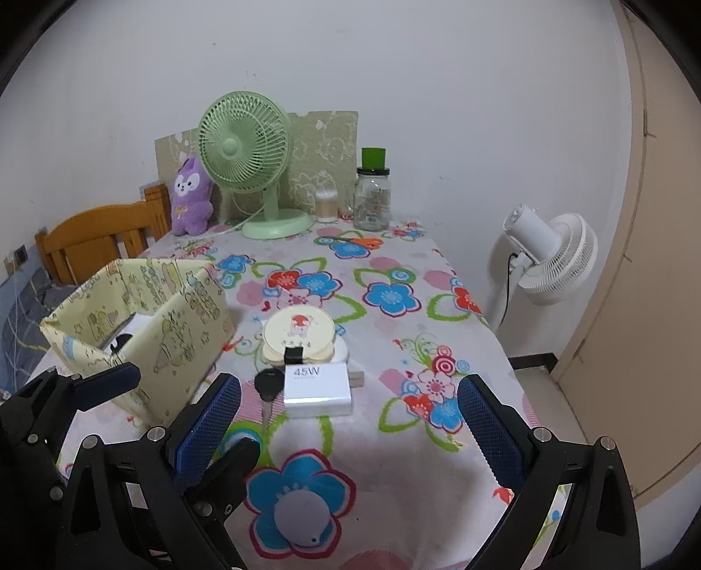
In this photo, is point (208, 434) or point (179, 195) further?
point (179, 195)

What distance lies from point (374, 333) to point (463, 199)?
571mm

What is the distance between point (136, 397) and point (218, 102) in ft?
1.67

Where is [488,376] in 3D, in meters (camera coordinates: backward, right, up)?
(-0.250, 0.148, -0.081)

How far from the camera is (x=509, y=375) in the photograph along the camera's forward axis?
9.77 inches

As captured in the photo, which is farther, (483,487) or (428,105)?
(428,105)

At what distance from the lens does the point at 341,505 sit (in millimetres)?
153

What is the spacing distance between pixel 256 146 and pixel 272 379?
1.302ft

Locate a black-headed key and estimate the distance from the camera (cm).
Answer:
[268, 386], 24.1 cm

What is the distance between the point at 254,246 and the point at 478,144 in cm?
63.1

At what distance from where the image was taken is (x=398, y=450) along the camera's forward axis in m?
0.19

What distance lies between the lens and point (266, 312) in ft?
1.12

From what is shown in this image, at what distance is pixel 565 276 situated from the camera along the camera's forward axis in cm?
48.2

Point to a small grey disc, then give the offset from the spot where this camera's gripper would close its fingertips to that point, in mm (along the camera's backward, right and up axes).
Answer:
(302, 520), offset (-7, -32, -113)

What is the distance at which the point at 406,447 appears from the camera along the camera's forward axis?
19.1 centimetres

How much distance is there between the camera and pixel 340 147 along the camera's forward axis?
0.61 metres

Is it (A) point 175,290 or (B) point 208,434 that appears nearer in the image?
(B) point 208,434

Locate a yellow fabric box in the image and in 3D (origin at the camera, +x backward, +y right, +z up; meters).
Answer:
(175,342), at (-0.198, -0.149, -0.037)

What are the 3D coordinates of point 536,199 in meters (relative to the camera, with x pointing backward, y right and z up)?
(-0.654, 0.593, 0.317)

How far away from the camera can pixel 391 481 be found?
168 mm
